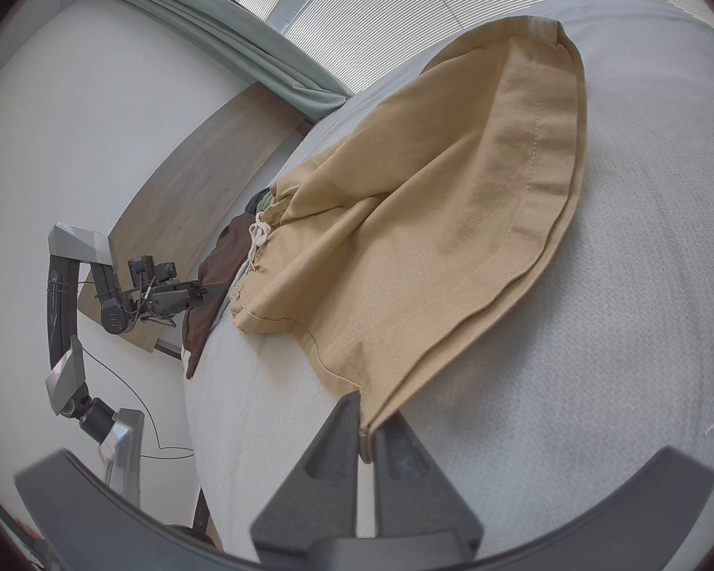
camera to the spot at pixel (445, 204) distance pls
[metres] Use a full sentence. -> Looking through the camera, the spot at pixel (445, 204) is about 0.116 metres away.
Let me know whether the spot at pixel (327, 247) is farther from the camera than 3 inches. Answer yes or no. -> yes
